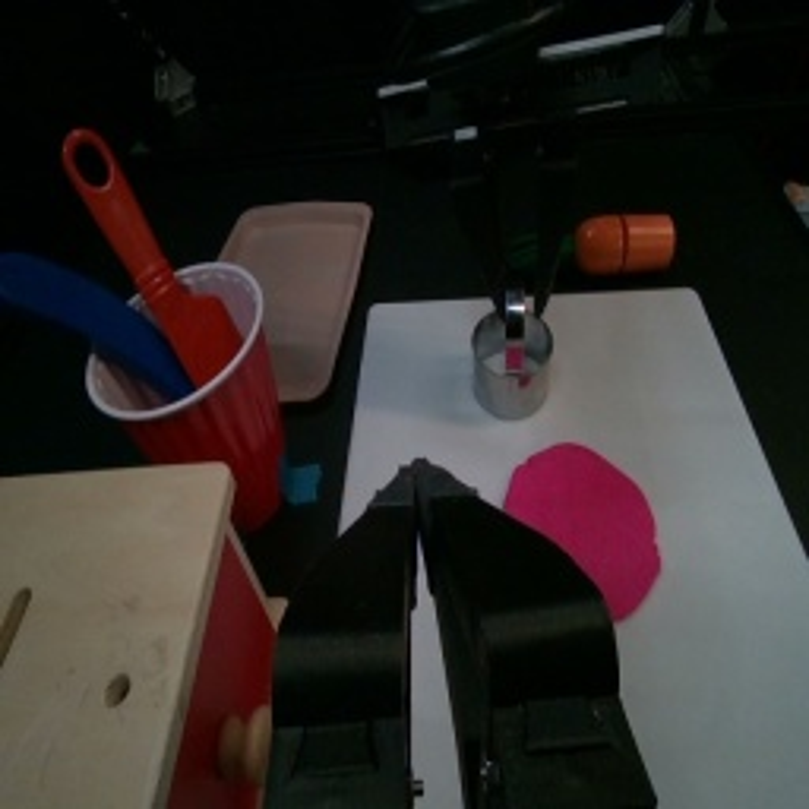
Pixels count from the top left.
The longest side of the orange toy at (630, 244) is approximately 3 inches.
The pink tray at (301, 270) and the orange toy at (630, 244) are 11 inches apart.
